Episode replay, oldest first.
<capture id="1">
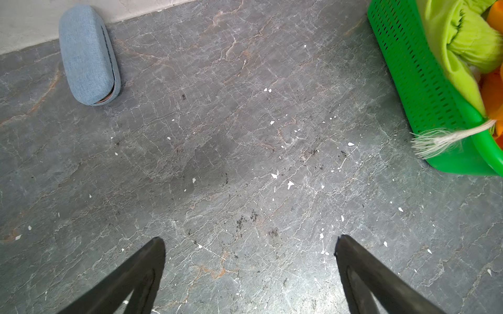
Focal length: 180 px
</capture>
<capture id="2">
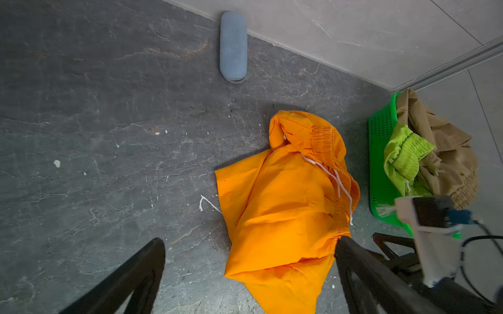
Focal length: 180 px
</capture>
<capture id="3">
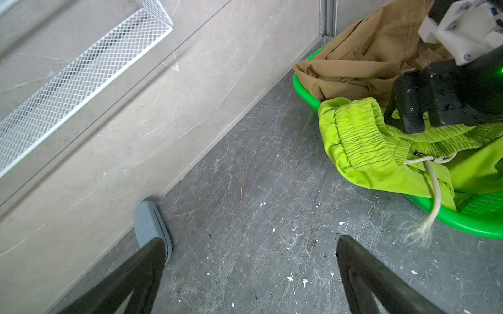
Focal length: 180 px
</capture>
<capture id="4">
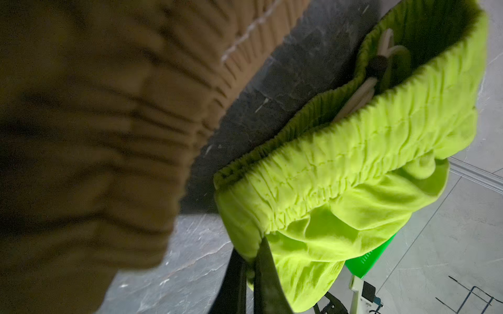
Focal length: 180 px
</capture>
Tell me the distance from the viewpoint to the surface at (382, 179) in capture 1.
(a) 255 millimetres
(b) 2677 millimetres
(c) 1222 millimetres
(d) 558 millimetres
a
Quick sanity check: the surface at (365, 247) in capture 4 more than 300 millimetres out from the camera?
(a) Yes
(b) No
b
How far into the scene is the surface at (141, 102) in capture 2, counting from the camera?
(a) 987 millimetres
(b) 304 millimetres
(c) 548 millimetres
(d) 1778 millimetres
b
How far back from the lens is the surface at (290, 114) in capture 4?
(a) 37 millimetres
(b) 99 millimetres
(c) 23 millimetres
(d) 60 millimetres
b
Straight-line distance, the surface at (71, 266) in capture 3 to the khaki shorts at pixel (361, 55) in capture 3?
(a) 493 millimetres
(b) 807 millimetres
b
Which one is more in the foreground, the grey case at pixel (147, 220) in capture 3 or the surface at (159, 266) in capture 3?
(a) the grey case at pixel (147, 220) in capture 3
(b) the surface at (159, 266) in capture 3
b
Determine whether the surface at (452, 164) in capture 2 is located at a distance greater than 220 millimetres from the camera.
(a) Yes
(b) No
a
